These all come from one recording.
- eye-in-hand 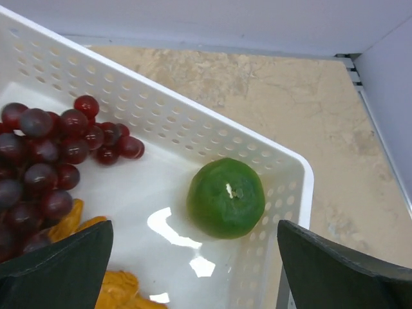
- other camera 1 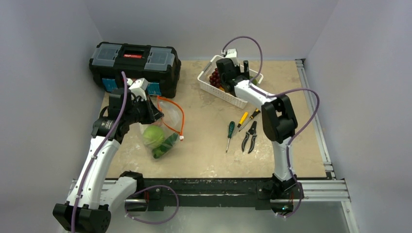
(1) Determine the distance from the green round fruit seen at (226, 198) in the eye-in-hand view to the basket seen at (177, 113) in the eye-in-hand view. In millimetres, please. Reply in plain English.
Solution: I'd say 83 millimeters.
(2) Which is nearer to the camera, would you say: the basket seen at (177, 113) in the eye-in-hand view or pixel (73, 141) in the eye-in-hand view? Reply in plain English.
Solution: Pixel (73, 141) in the eye-in-hand view is nearer the lens.
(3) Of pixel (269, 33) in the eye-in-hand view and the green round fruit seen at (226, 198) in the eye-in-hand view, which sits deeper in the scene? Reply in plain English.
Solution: Pixel (269, 33) in the eye-in-hand view sits farther back.
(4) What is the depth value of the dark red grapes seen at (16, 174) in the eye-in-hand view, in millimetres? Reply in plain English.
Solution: Estimated at 176 millimeters.
